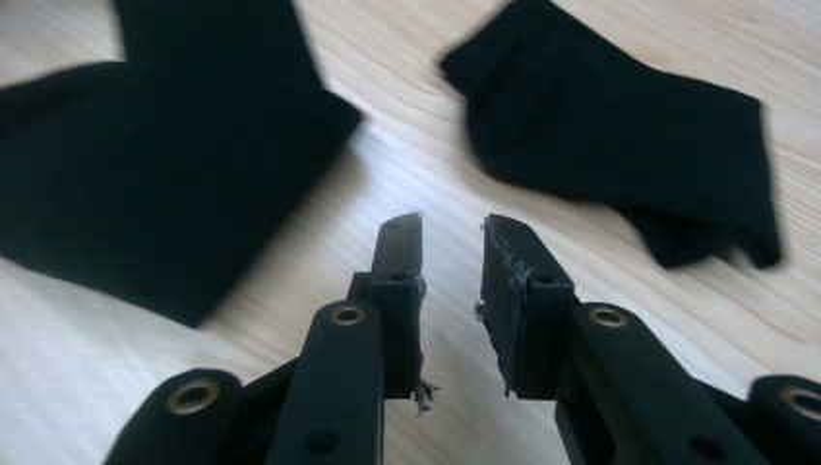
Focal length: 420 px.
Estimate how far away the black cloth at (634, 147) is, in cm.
15.3
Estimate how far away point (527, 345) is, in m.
0.077
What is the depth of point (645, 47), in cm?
20.0
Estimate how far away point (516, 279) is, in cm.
7.7
